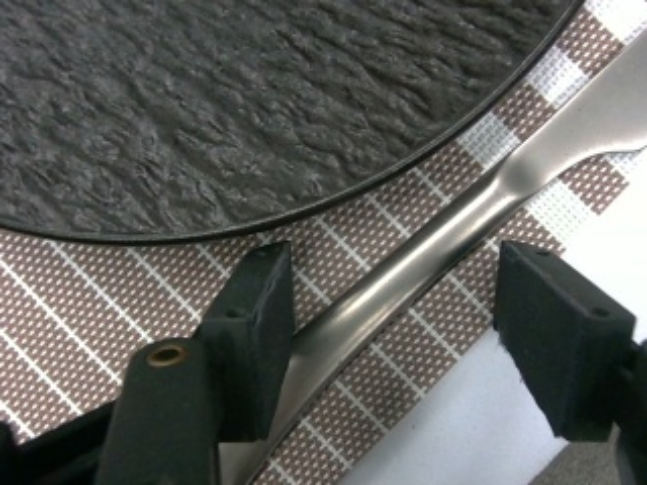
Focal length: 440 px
How far off is the dark plate seen at 195,91 from whoever took this picture? Measure in inches. Roughly is fine.
Estimated at 4 inches.

Measure the dark plate seen at 195,91 to the knife seen at 457,237, straight line. Measure in inches. Roughly is fine.
Best guess: 3 inches.

Distance from the spot at 478,100 to the spot at 490,403? Measure in inches. Roughly is fine.
approx 3 inches

